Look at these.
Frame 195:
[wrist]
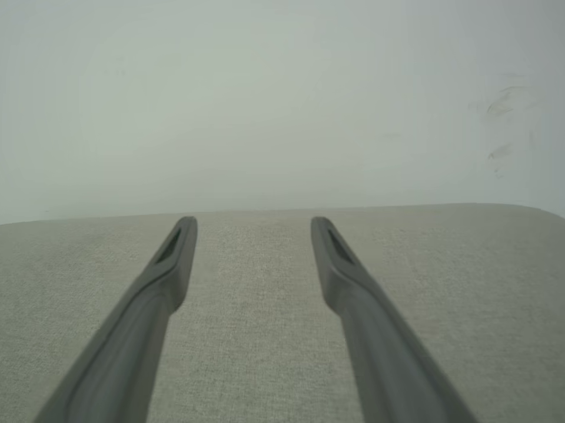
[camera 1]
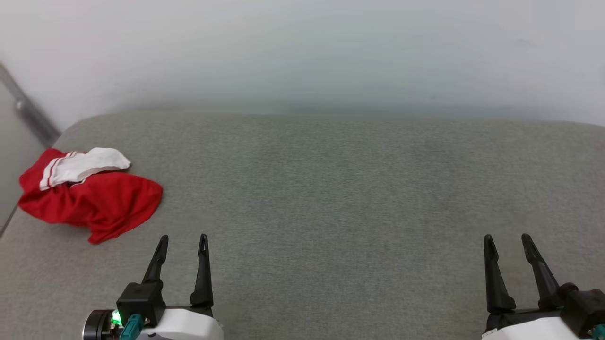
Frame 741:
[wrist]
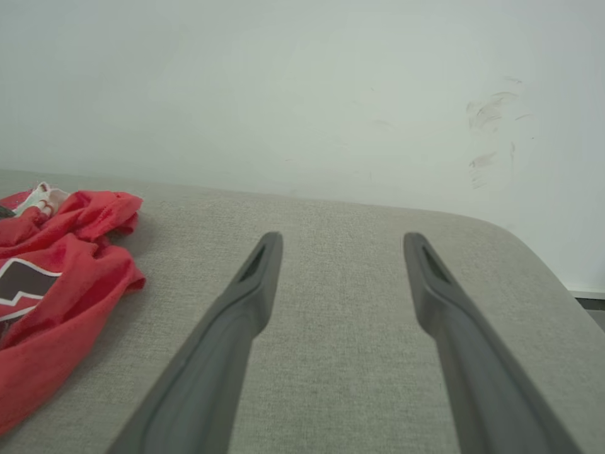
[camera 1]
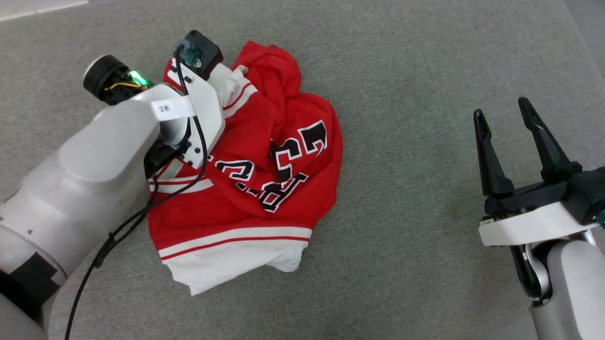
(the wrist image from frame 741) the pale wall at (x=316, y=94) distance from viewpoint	20.2 inches
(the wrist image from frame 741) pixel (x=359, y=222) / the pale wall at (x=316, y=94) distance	10.4 inches
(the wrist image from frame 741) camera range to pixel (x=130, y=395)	7.3 inches
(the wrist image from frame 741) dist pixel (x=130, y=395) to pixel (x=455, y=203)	23.7 inches
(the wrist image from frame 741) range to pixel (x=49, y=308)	7.0 inches
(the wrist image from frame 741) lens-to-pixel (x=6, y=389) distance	6.3 inches
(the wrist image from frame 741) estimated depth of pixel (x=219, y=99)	21.0 inches
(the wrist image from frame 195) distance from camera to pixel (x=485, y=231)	15.4 inches
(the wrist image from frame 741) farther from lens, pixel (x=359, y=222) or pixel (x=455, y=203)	pixel (x=455, y=203)
